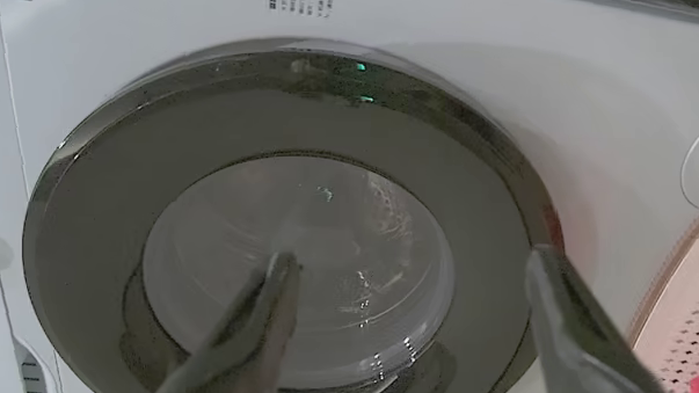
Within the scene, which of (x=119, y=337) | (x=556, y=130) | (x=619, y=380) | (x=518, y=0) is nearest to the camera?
(x=619, y=380)

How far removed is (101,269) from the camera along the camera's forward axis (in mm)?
524

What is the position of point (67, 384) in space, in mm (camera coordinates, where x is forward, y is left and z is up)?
(633, 296, -198)

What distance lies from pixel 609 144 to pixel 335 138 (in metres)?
0.25

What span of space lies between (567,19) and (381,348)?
1.312 ft

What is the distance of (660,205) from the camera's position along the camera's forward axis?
1.749 feet

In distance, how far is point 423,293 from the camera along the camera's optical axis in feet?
2.00

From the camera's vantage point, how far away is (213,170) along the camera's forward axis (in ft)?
1.55

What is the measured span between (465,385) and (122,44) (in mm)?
459

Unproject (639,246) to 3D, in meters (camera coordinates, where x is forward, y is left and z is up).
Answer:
(0.558, -0.296, -0.052)

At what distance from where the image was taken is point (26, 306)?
58.1 centimetres

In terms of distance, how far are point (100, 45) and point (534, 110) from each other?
35.0cm

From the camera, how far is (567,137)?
490 millimetres

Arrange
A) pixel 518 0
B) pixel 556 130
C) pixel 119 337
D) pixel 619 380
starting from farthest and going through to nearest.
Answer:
pixel 119 337
pixel 556 130
pixel 518 0
pixel 619 380

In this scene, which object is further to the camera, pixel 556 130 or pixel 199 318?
pixel 199 318

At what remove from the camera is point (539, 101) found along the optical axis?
1.550 ft

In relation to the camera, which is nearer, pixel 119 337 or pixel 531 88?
pixel 531 88

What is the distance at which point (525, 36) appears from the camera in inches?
17.42

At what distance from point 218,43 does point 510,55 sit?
0.23 metres

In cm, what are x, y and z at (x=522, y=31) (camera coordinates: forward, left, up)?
(44.1, -13.8, 13.1)

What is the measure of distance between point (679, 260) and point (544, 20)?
0.26m

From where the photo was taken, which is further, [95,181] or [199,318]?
[199,318]

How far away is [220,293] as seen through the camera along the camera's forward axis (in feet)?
1.95
